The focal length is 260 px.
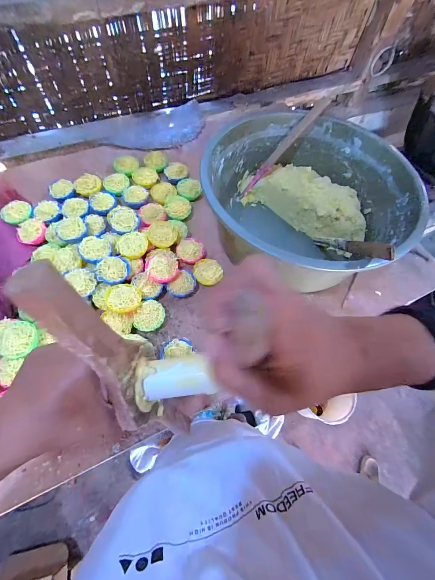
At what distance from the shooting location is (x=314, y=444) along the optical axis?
3.938 ft

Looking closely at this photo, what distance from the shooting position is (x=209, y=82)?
2.694ft

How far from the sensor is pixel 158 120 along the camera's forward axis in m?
0.778

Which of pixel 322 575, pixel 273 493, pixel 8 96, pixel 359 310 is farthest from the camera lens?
pixel 8 96

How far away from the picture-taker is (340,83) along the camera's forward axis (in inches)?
38.71

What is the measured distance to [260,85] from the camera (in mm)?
895

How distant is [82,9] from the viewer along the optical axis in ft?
1.770

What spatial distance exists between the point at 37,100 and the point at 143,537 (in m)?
0.979

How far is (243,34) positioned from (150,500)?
1079 mm

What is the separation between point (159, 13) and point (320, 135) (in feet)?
1.659

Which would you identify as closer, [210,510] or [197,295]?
[210,510]

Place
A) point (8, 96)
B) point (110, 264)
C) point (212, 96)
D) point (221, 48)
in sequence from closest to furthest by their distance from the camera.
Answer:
point (110, 264) < point (8, 96) < point (221, 48) < point (212, 96)

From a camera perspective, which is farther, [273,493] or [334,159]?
[334,159]

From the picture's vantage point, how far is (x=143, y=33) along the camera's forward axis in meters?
0.665

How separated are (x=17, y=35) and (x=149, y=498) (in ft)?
3.163

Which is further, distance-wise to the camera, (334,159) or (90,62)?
(90,62)

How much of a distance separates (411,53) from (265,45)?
62.1 centimetres

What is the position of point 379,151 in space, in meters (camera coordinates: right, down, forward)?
(0.341, -0.292, 0.546)

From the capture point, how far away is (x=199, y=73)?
789 mm

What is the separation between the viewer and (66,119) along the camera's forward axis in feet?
2.504

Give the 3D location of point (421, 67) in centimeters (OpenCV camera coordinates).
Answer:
(79.5, -86.6, 101.5)

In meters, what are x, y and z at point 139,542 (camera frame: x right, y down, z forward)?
(-0.067, 0.217, 0.224)

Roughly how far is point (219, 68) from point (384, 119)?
72.8 centimetres
